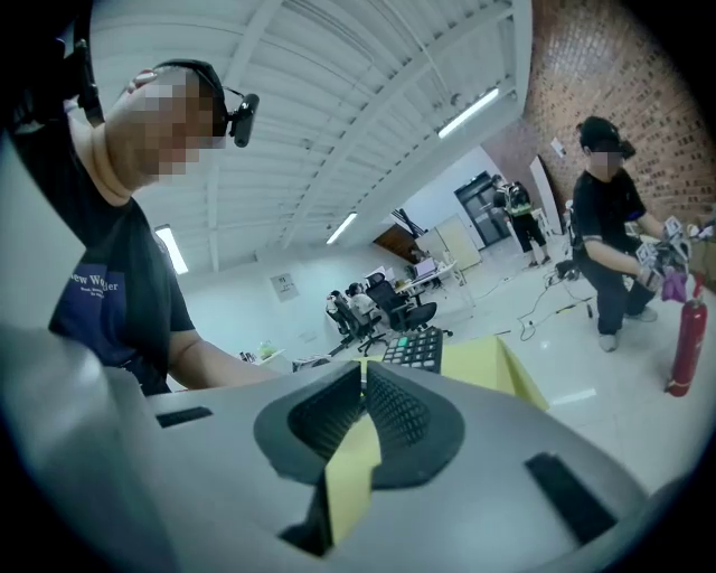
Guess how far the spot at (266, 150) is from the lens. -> 1.51 metres
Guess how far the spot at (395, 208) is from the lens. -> 4.05 metres
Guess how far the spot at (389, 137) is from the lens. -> 2.14 metres
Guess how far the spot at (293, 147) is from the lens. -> 1.66 metres
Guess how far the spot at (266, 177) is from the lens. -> 1.89 metres
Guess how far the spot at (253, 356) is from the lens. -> 2.63 metres
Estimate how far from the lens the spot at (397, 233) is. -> 5.64 metres
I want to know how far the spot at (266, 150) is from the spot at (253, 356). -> 3.20 metres
